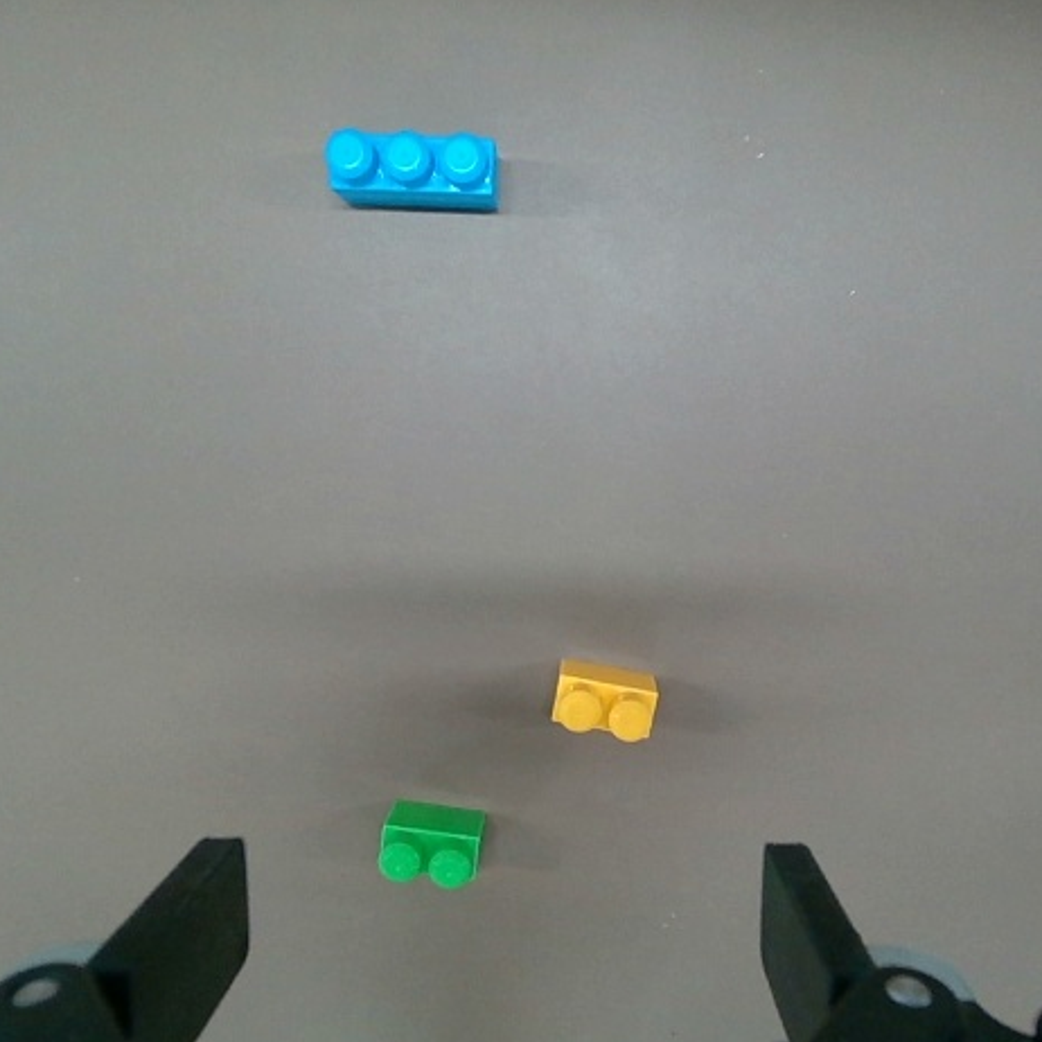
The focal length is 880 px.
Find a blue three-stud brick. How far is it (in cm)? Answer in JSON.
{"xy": [404, 170], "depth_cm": 48.8}
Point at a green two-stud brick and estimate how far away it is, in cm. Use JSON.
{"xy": [429, 837], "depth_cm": 55.6}
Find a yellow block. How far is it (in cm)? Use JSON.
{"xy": [598, 700], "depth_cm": 53.9}
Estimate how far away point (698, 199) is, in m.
0.537
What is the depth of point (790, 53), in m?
0.525
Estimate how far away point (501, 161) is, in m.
0.534
